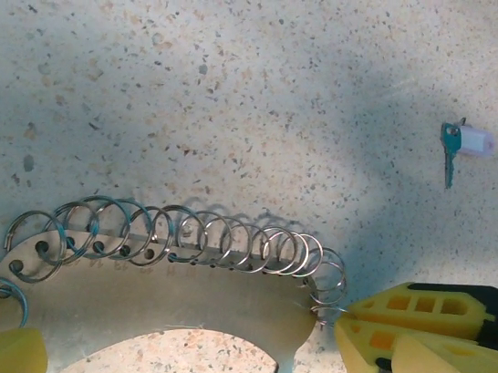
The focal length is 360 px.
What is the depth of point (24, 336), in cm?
8.5
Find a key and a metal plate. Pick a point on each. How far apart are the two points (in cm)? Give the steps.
Key: pixel (451, 131), depth ≈ 29.0 cm
Metal plate: pixel (97, 305), depth ≈ 12.8 cm
Offset across the image ≈ 26.0 cm
Depth offset = 29.0 - 12.8 = 16.2 cm
Total distance = √(offset across the image² + depth offset²) = √(26.0² + 16.2²) = 30.6 cm
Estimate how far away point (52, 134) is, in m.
0.123
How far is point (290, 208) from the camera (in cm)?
18.5
